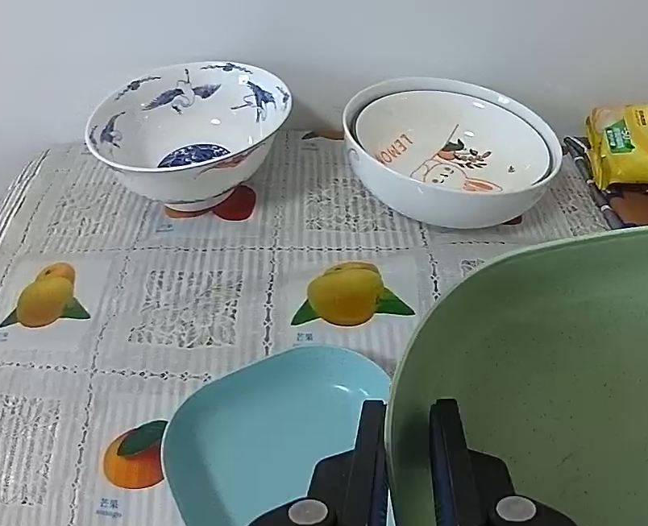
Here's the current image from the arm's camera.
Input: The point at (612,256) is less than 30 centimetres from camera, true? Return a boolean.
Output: True
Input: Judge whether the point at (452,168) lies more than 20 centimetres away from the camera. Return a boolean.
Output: True
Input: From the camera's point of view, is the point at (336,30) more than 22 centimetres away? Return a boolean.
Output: True
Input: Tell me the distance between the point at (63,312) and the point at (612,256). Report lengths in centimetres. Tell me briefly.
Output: roughly 36.8 centimetres
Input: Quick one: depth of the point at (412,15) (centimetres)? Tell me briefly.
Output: Around 44.8 centimetres.
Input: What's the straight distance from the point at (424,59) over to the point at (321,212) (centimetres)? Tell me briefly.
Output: About 20.5 centimetres, straight-line.
